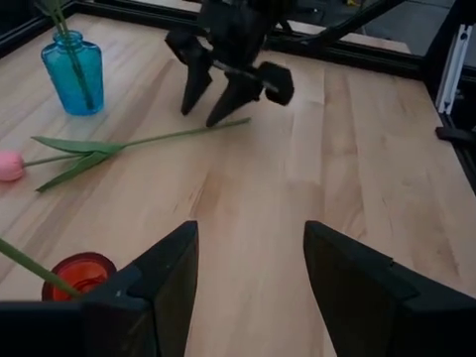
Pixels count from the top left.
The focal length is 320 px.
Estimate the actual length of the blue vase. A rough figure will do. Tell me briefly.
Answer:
Estimated 10cm.
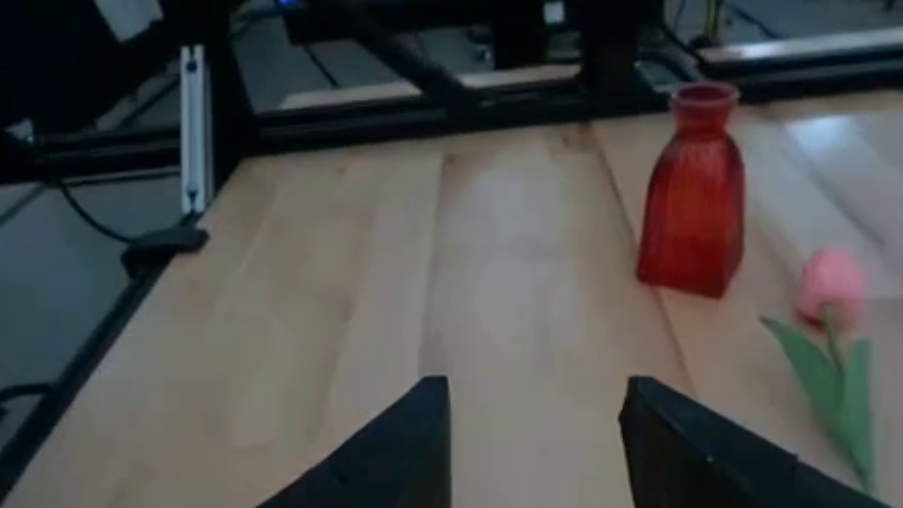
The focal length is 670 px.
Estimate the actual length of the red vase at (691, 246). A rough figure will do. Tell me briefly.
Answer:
Estimated 11cm.
